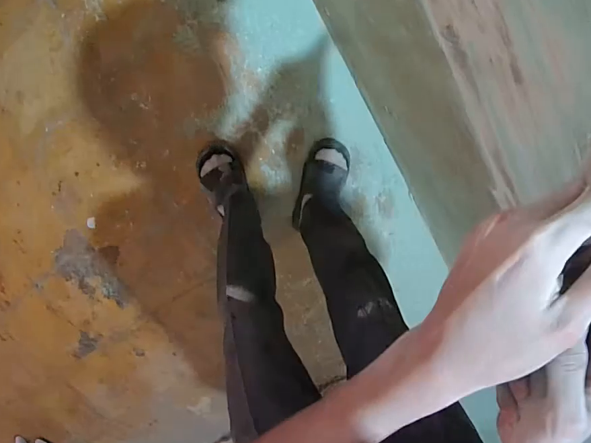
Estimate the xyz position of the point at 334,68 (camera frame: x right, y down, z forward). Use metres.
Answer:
(0.086, -0.376, 0.967)

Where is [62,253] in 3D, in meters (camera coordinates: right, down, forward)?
(-0.711, 0.111, 1.097)

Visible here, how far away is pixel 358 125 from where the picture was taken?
1056 millimetres

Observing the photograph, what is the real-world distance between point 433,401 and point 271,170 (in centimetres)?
93.5

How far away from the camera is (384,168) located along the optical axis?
1.12 meters

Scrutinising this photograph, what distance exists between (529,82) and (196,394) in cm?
149.3

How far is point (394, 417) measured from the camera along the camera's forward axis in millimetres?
212

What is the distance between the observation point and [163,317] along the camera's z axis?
1.25m

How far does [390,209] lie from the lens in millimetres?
1182

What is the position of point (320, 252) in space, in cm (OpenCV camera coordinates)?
(5.6, 7.2, 95.3)

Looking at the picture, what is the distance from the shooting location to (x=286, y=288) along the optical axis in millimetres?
1265

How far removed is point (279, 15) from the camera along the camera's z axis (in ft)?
2.90

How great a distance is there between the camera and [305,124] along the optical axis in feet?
3.40

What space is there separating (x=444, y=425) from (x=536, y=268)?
0.41 m

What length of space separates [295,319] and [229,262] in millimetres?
601

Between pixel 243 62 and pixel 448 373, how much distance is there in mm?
905

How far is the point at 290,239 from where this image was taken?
1211 millimetres
